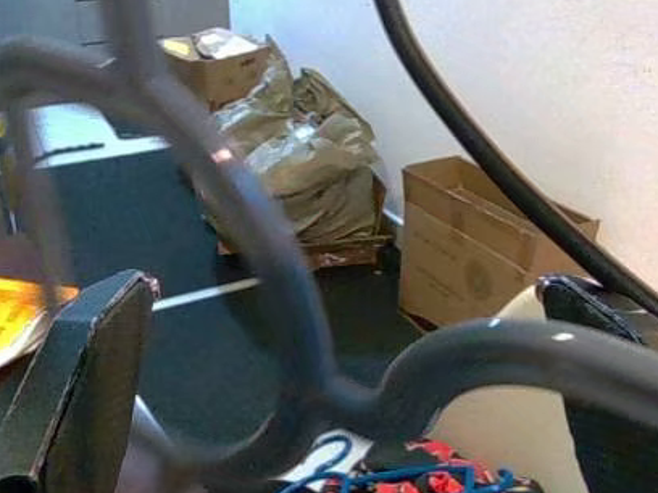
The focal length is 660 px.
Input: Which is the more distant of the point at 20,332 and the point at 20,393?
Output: The point at 20,332
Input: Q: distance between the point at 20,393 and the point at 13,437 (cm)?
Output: 0.6 cm
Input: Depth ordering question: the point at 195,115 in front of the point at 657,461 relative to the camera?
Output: No
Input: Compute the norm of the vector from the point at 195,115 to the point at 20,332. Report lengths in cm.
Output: 41.3 cm
